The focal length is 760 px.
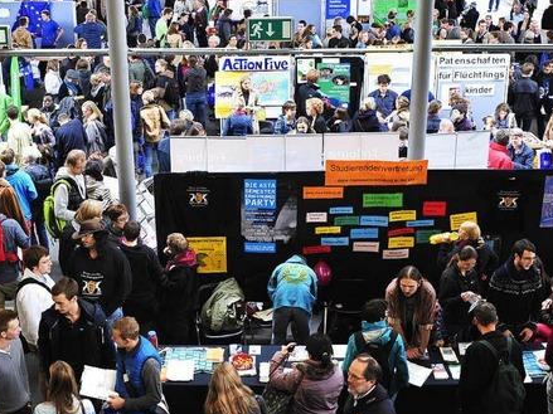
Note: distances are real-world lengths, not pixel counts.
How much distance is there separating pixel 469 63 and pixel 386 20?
31.9 ft

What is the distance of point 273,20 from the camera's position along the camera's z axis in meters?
10.6

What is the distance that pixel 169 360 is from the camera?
5859 millimetres

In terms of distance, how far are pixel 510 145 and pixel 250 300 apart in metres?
3.95

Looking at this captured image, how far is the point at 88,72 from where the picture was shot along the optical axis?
1343 cm

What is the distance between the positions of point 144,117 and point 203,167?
2975mm

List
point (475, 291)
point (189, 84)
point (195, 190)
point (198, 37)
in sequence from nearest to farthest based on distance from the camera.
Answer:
point (475, 291) → point (195, 190) → point (189, 84) → point (198, 37)

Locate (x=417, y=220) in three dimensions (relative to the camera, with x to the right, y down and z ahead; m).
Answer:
(1.41, 0.14, 7.67)

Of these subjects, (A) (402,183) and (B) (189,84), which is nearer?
(A) (402,183)

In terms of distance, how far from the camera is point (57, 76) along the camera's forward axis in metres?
13.6

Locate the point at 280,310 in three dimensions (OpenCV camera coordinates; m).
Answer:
(0.03, 0.84, 6.26)

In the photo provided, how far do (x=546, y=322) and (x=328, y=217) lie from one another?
2261mm

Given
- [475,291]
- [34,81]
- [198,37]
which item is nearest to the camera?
[475,291]

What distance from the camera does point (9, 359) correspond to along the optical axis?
4917 millimetres

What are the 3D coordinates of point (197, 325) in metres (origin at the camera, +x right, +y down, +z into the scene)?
(-0.73, 1.09, 7.07)

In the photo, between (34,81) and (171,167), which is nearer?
(171,167)

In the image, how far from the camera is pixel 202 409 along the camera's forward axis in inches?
225

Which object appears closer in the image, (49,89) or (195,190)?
(195,190)

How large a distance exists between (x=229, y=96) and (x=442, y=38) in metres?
7.44

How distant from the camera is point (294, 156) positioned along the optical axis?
8265mm

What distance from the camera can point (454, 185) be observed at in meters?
7.61

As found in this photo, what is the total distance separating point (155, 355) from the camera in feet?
15.9

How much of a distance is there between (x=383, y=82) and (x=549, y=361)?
6.72 metres
